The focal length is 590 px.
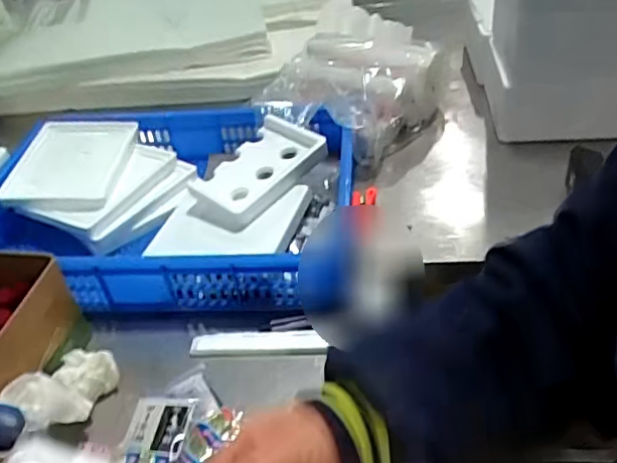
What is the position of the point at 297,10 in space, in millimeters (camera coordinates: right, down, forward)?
(-22, -444, 1176)

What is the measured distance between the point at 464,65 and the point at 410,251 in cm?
56.6

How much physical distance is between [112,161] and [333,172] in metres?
0.380

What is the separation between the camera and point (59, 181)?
3.368 feet

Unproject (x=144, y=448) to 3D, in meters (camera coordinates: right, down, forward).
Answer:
(-0.181, 0.239, 0.646)

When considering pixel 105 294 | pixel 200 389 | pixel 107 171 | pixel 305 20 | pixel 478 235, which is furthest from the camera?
pixel 305 20

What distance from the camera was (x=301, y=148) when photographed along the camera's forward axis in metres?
0.855

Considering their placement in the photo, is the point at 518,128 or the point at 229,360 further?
the point at 518,128

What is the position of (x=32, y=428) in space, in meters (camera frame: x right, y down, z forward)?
(-0.283, 0.202, 0.601)

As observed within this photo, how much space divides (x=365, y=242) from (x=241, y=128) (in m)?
0.291

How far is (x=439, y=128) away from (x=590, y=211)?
2.490 feet

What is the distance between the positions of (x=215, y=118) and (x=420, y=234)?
0.367m

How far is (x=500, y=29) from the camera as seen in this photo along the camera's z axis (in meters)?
1.218

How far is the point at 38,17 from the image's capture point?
1.444 m

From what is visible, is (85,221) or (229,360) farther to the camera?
(85,221)

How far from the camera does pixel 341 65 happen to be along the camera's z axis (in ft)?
3.211

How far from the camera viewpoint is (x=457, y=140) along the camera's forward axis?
3.406ft

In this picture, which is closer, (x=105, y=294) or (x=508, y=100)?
(x=105, y=294)

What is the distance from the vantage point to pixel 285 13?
3.835 feet

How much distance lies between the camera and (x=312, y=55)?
1.023 meters

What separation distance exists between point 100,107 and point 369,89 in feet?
1.679

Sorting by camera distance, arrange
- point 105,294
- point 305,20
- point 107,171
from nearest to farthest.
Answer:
1. point 105,294
2. point 107,171
3. point 305,20

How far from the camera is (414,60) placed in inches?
38.93
